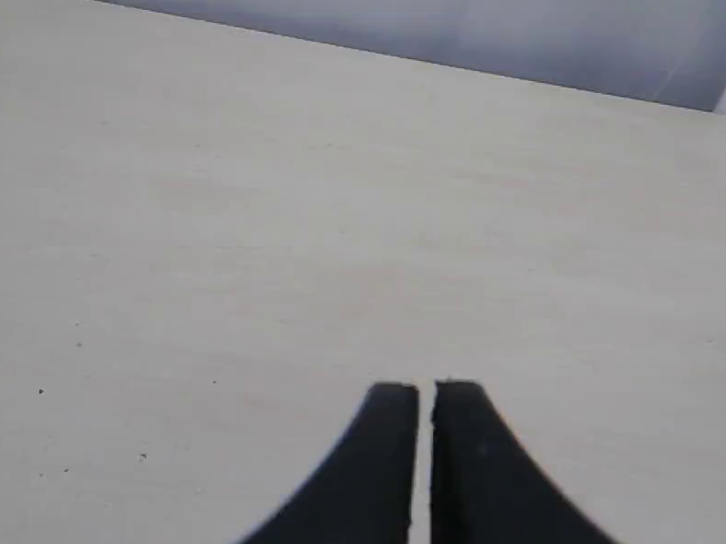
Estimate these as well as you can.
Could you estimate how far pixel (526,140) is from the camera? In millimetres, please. Roughly 592 mm.
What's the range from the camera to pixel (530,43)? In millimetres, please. Pixel (530,43) sits about 686 mm away.
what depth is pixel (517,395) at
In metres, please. Looks like 0.373 m.
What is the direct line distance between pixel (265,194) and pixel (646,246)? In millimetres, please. Approximately 235 mm.
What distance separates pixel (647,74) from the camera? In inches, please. It's roughly 27.1 in from the lens.
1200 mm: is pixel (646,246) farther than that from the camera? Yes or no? no
